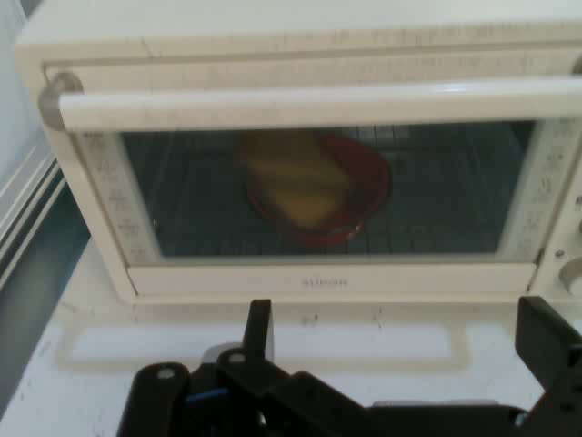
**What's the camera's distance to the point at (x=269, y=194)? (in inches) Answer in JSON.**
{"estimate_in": 19.1}

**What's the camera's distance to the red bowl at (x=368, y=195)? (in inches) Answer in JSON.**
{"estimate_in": 18.9}

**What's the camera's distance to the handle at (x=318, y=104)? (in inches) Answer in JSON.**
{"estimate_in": 13.6}

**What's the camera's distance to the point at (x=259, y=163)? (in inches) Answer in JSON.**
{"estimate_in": 18.2}

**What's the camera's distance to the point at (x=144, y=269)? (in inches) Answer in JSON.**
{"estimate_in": 21.2}

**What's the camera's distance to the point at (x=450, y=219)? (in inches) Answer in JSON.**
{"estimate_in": 18.9}

